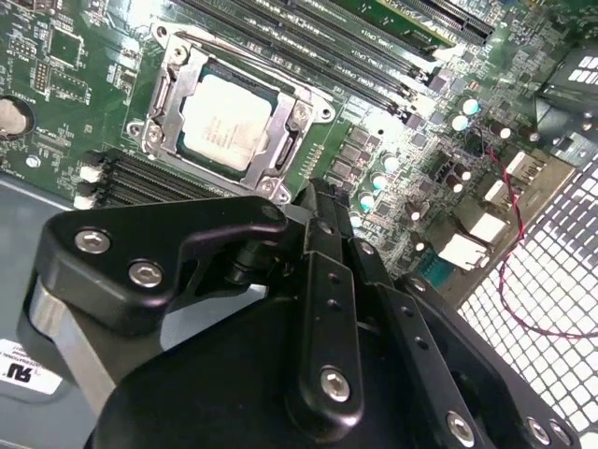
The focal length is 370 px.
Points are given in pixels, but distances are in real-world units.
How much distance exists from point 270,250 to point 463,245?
13.9cm

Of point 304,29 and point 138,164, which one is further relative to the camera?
point 138,164

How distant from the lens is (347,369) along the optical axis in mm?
66

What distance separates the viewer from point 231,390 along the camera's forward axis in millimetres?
61

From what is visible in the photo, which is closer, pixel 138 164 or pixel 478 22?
pixel 478 22

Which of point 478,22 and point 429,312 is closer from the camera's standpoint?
point 429,312

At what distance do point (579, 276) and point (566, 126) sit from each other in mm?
80

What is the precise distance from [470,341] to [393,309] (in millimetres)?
26

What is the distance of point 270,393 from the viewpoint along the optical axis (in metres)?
0.064

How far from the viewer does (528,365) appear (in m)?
0.159

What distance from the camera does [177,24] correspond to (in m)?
0.185

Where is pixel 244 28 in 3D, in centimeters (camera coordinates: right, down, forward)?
(-2.6, -9.7, 18.4)

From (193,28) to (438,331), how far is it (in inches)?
6.99

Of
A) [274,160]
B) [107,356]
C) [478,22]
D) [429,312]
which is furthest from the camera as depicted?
[274,160]

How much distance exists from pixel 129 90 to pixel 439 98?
6.62 inches

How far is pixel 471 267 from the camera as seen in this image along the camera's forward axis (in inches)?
8.28

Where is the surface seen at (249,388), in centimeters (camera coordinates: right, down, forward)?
(-0.8, 2.8, 6.3)

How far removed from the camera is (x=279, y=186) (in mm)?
222

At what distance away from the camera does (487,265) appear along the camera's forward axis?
0.206 m

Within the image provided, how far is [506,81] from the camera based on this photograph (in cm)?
19.2

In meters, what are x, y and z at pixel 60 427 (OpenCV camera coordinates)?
(-0.088, 0.076, 0.136)

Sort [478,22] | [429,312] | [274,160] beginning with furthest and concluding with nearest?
[274,160], [478,22], [429,312]

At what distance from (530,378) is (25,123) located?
285mm
